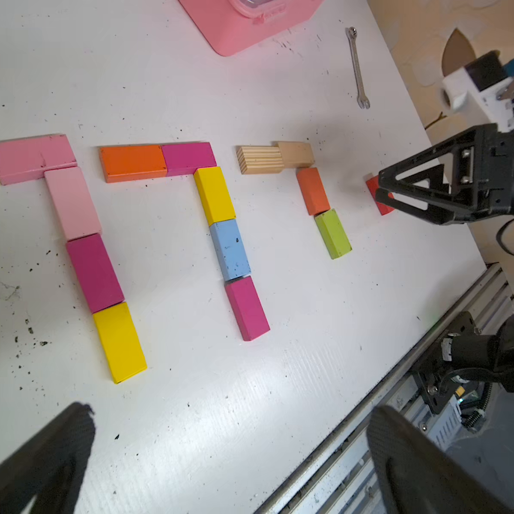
Give the depth of the yellow block relative to the camera.
24.2 centimeters
Let me know the length of the yellow block.
5.8 centimeters
